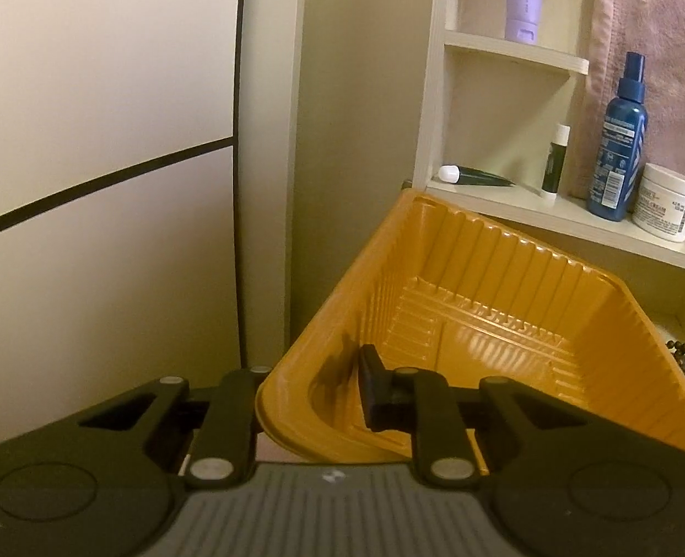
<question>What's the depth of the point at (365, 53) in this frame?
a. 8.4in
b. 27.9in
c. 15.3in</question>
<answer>c</answer>
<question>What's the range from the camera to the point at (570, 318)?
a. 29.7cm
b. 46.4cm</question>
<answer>a</answer>
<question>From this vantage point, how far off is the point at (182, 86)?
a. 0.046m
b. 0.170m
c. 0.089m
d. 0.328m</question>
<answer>d</answer>
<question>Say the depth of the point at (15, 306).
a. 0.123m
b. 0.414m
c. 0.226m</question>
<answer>c</answer>
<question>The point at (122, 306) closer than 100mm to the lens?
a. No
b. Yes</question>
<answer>a</answer>
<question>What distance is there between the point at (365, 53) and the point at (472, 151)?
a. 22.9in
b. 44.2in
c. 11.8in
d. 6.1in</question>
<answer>d</answer>
